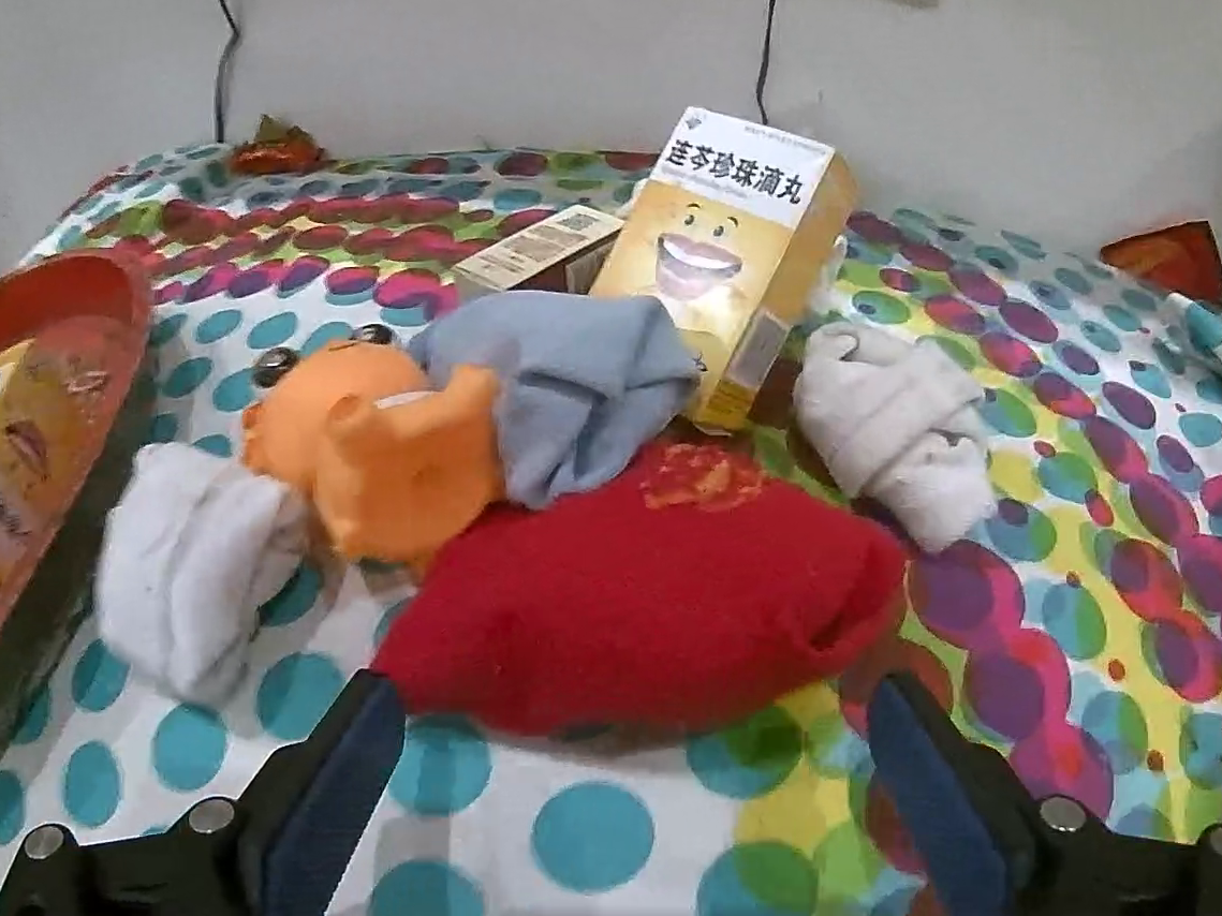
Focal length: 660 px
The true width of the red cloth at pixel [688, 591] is 2.1 inches.
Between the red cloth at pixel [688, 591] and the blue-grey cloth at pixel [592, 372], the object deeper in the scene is the blue-grey cloth.
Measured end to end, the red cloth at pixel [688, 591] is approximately 3.8 inches.
